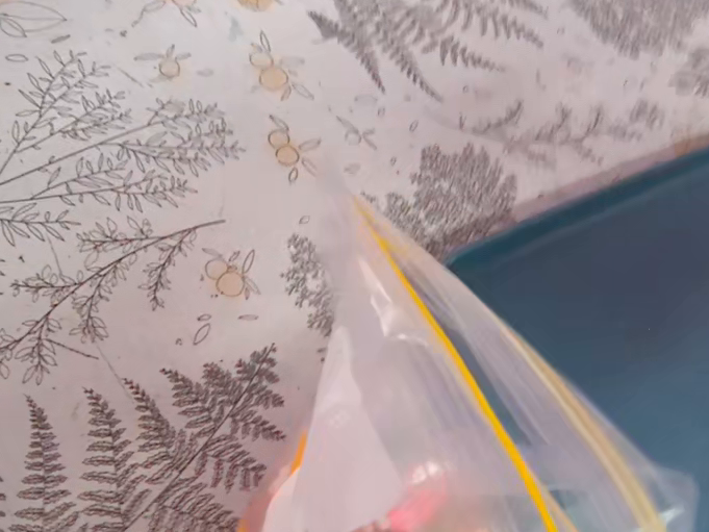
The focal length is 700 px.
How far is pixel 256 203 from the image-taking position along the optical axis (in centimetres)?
27.6

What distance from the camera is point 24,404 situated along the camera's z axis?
0.223m

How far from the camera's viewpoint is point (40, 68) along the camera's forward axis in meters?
0.279

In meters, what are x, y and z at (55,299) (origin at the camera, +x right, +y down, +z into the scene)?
(-0.102, 0.012, 0.241)

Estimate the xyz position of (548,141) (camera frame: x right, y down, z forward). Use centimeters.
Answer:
(8.9, -5.1, 32.5)

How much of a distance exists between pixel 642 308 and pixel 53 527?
23.4cm

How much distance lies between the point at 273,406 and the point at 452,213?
11.0 cm

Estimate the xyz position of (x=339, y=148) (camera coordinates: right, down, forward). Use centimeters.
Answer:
(-0.6, -4.4, 29.6)

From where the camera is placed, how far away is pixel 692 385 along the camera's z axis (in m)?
0.276

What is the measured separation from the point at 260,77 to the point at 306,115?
24 millimetres

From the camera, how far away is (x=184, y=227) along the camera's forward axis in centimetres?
26.4

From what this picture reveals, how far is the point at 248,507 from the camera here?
224mm

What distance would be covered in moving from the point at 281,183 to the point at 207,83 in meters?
0.051

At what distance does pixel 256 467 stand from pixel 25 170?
0.132 m

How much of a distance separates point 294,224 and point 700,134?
214 mm

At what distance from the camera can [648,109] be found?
349 millimetres

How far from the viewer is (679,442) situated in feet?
0.864

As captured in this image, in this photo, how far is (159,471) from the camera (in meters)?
0.223
